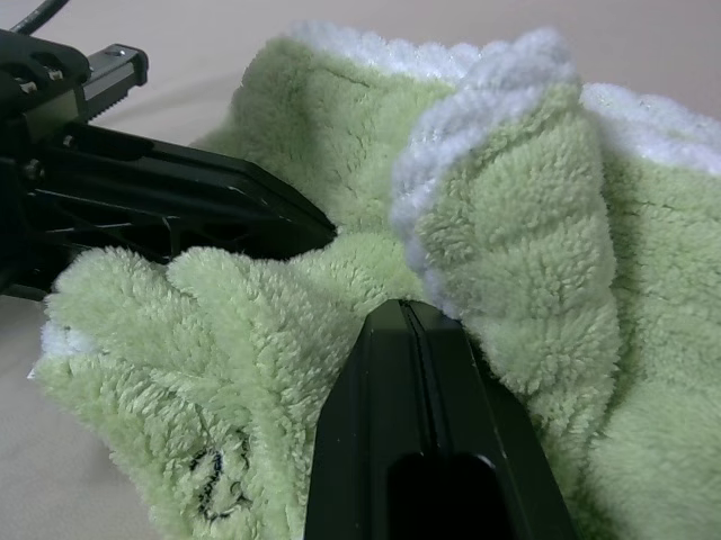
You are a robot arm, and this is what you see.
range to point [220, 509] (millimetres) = 81
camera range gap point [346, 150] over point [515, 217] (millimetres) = 48
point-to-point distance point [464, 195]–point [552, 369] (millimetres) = 29
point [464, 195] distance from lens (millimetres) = 64
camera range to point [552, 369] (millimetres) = 66
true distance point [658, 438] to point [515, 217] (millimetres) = 41
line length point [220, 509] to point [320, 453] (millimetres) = 33
